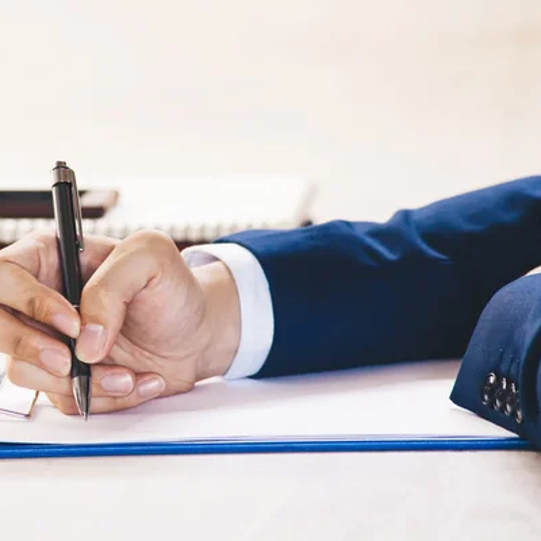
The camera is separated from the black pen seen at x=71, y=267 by 72cm.
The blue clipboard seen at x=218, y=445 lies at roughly 66cm from the camera.
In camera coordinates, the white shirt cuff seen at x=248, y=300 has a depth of 77cm.
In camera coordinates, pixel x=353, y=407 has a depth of 71cm.
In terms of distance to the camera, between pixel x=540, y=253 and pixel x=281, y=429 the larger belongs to pixel x=540, y=253.
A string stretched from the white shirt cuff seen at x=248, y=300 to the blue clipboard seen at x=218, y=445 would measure 12cm.
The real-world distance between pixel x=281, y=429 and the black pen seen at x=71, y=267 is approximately 12cm.
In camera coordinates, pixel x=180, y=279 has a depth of 73cm.
